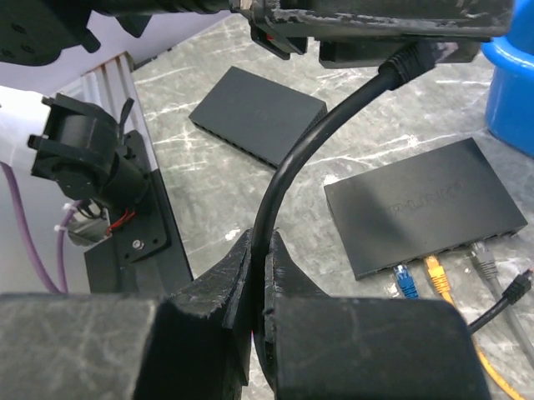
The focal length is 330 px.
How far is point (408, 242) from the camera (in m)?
0.304
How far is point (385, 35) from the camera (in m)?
0.121
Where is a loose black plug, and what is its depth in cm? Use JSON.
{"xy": [521, 283], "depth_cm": 27.2}
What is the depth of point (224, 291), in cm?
8.0
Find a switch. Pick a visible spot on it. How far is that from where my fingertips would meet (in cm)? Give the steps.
Where the fingertips would meet: at (261, 238), depth ≈ 14.9 cm
Switch: at (421, 208), depth ≈ 31.4 cm
Forward = object depth - fingertip depth = 31.4 - 14.9 = 16.5 cm
Right of the fingertips ≈ 14.8 cm
Down from the fingertips ≈ -0.8 cm
Distance = √(forward² + right² + down²) = √(16.5² + 14.8² + (-0.8)²) = 22.2 cm
